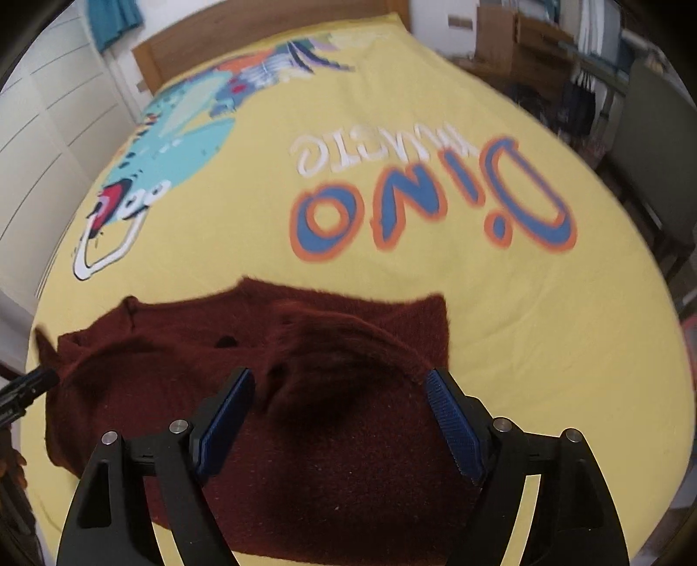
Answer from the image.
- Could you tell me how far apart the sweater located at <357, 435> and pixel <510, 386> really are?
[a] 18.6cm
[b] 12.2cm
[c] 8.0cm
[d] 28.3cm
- b
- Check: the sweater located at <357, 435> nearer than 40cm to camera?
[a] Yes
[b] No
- a
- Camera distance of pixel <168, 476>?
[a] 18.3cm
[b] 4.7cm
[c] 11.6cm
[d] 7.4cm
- b
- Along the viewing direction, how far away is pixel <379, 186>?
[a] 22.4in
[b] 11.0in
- b
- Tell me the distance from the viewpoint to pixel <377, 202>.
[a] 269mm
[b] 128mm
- a
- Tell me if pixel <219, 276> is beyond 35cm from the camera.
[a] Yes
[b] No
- b
